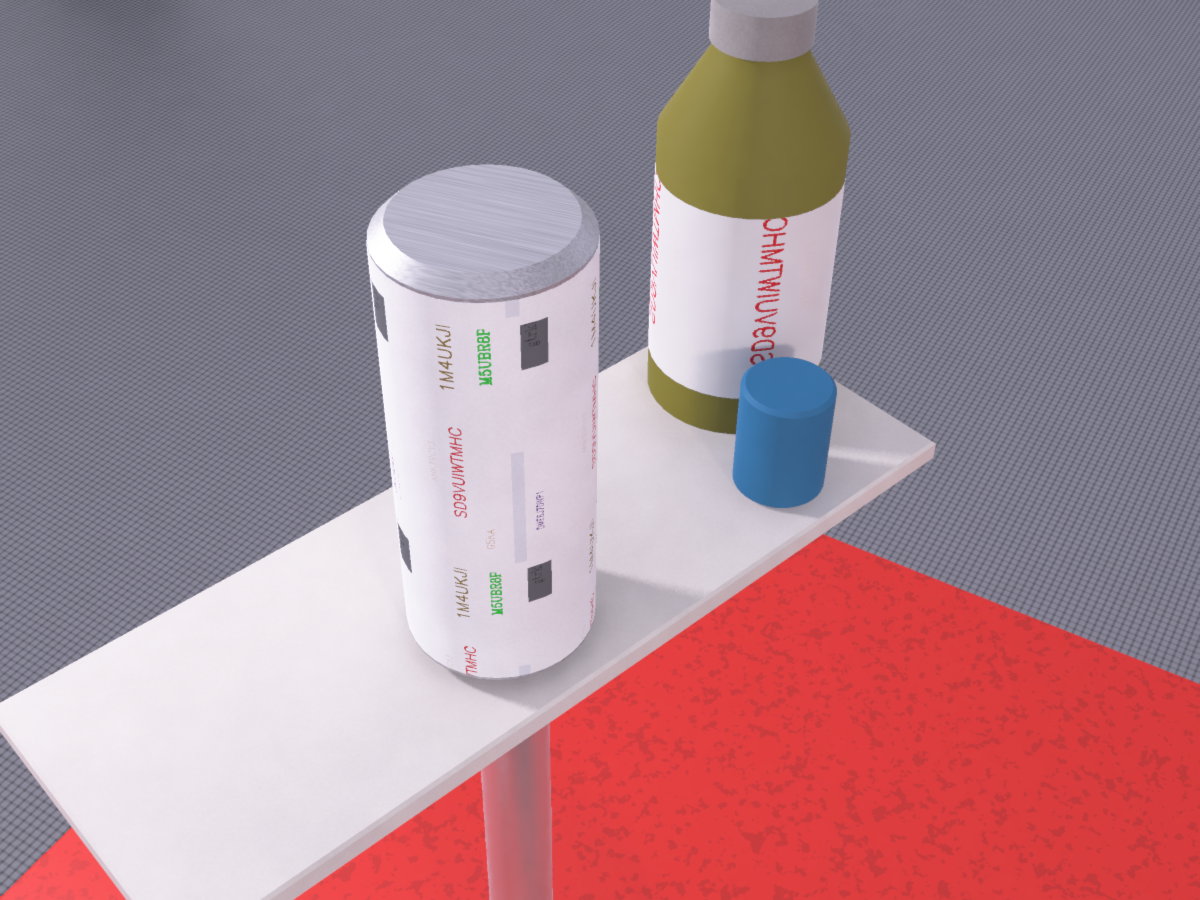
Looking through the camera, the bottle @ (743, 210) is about 17.3 inches away.
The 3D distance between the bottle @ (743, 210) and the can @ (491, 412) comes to 5.0 inches.
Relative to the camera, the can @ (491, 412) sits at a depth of 13.8 inches.
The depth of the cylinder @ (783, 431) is 17.6 inches.
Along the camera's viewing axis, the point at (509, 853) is 20.9 inches out.
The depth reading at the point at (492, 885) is 21.7 inches.
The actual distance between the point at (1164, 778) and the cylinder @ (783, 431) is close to 14.9 inches.
